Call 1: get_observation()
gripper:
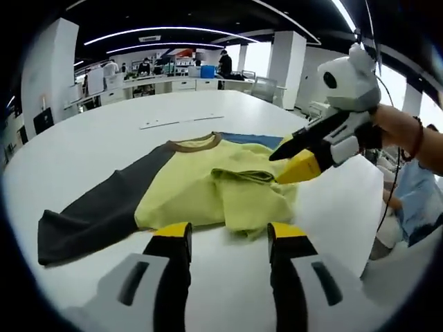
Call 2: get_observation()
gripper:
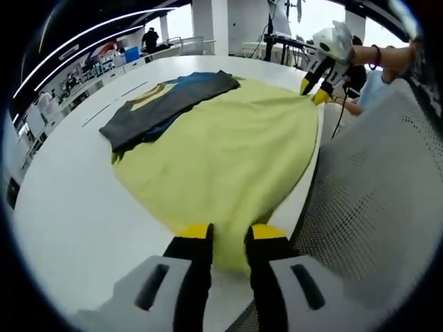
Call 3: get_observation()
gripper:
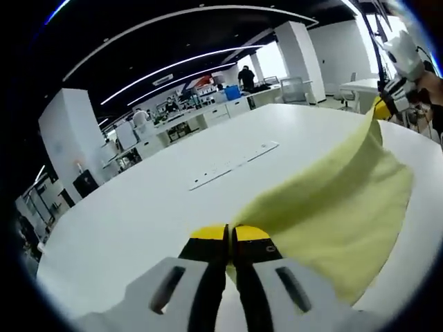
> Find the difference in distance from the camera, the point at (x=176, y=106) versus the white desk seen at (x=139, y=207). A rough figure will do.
The point at (x=176, y=106) is farther by 465 cm.
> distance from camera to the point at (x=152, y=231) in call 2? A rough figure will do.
Its depth is about 12 cm.
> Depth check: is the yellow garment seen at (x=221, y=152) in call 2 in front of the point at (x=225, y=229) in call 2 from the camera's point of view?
No.
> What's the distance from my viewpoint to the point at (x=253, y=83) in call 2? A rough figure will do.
Its depth is about 33 cm.
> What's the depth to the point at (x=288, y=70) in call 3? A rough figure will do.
The point at (x=288, y=70) in call 3 sits about 342 cm away.
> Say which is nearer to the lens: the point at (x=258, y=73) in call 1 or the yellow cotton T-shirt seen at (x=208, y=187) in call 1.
The closer one is the yellow cotton T-shirt seen at (x=208, y=187) in call 1.
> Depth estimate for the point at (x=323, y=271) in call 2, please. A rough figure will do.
I'd estimate 4 cm.
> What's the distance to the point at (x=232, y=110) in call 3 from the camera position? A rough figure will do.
224 cm.
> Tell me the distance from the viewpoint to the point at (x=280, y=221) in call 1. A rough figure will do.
It's 18 cm away.
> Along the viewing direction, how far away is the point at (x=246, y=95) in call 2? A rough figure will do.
That's 28 cm.
